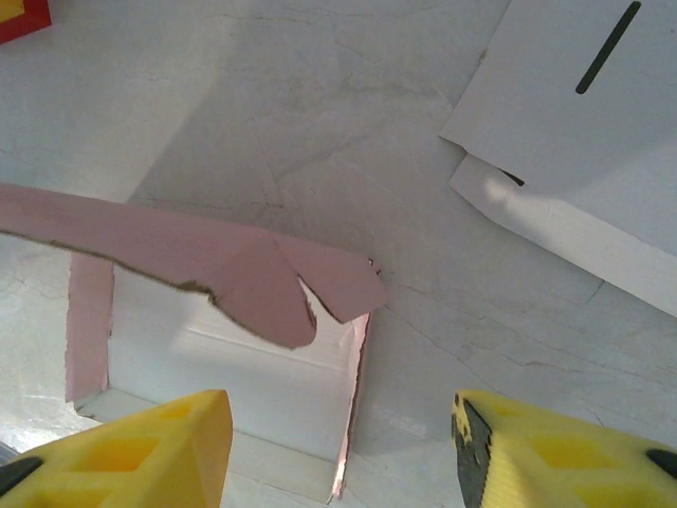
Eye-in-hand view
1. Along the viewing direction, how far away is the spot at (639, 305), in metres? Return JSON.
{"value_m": 0.212}
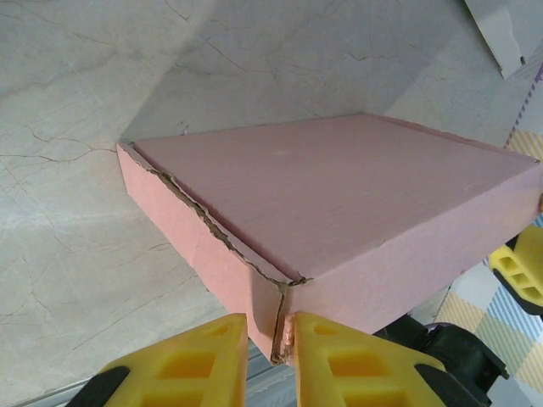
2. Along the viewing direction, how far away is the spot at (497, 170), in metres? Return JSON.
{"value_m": 0.168}
